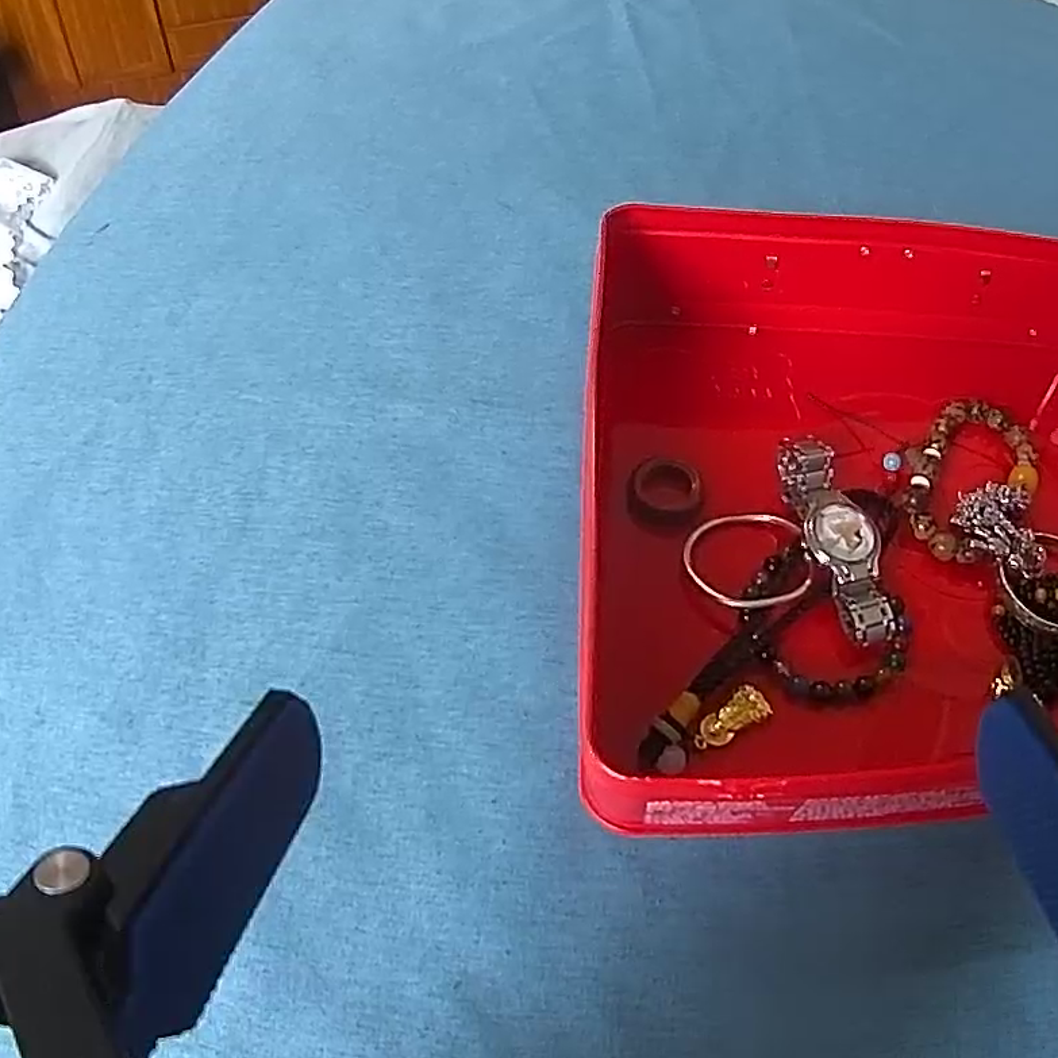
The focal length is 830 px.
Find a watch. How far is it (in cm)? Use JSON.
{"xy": [843, 537], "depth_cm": 29.5}
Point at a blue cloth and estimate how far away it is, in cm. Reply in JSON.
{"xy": [265, 434], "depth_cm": 33.1}
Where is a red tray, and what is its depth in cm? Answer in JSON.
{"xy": [730, 323], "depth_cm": 37.7}
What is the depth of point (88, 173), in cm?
102.8
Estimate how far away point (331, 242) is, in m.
0.41
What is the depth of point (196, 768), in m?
0.24
